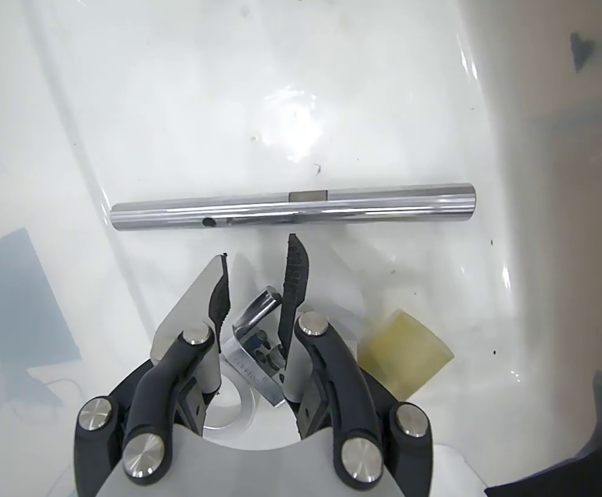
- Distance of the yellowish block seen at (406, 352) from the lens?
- 13.2 centimetres
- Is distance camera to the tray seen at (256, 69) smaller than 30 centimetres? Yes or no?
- yes
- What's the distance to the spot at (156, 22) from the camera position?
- 12.6 centimetres
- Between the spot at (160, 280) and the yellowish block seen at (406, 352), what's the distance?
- 12.9 centimetres
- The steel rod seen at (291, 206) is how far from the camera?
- 13.0 centimetres
